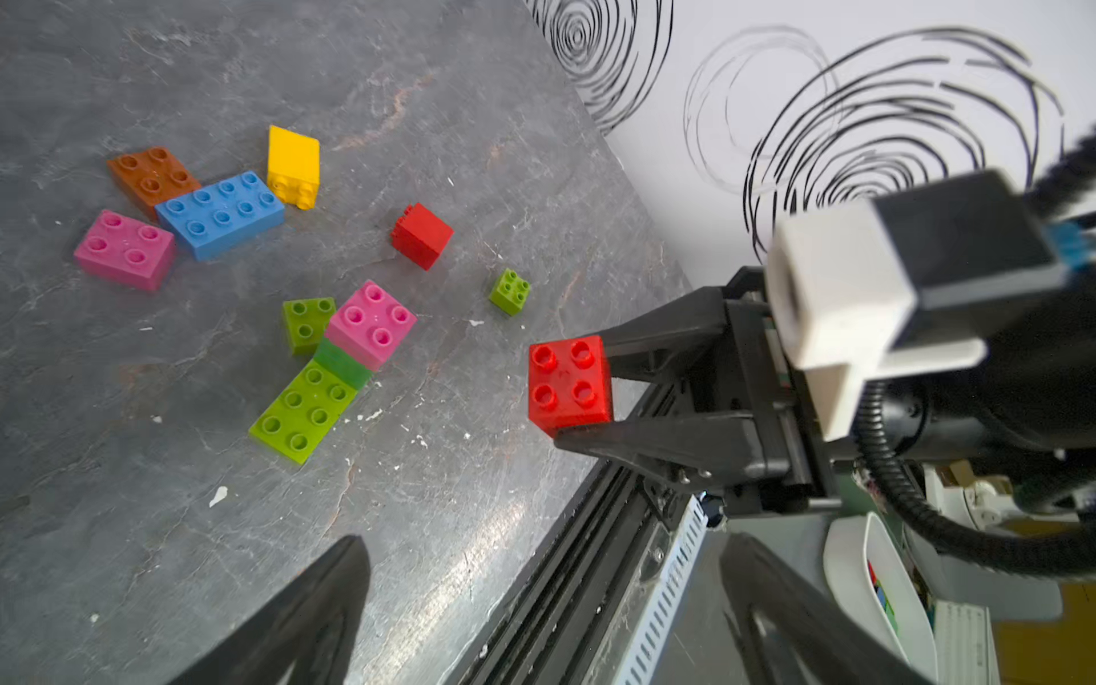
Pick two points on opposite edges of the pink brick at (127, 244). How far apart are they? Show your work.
Physical size: about 3.6 cm
Edge pixels: (115, 281), (136, 220)
Apparent size = sqrt((136 - 115)^2 + (281 - 220)^2) = 65 px
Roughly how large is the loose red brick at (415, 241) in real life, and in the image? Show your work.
Physical size: about 4.3 cm
Edge pixels: (405, 256), (435, 215)
Apparent size = sqrt((435 - 405)^2 + (256 - 215)^2) = 51 px
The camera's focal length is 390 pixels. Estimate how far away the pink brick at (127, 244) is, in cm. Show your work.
Distance from the camera = focal length * physical size / apparent size = 390 * 3.6 / 65 = 21.6 cm
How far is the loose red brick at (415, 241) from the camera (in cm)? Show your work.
Distance from the camera = focal length * physical size / apparent size = 390 * 4.3 / 51 = 32.9 cm
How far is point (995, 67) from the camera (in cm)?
41.9
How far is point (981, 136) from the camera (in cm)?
44.5
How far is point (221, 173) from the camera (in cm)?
28.4
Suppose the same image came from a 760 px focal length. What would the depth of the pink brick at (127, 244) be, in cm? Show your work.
Distance from the camera = focal length * physical size / apparent size = 760 * 3.6 / 65 = 42.1 cm
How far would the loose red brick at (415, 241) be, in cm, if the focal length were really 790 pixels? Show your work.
Distance from the camera = focal length * physical size / apparent size = 790 * 4.3 / 51 = 66.6 cm
